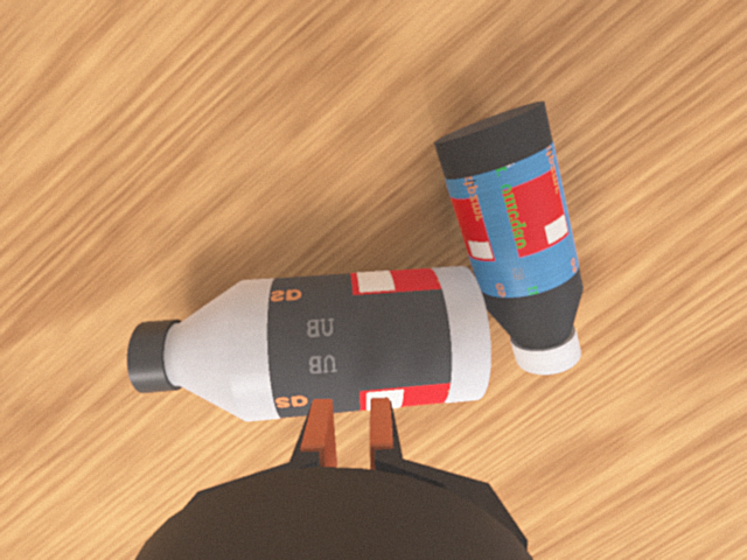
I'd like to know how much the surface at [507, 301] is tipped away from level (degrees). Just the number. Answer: 48
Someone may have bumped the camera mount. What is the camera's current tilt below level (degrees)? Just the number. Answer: 70
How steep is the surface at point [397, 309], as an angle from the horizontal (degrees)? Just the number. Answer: 47
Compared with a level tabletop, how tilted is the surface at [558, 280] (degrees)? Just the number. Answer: 11
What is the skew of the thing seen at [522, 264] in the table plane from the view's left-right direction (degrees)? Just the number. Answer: 69
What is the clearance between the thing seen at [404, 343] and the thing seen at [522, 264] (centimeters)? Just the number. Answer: 0.4
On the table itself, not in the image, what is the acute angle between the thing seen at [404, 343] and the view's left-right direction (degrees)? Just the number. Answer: 2
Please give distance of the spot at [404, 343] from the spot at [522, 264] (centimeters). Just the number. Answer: 5.7
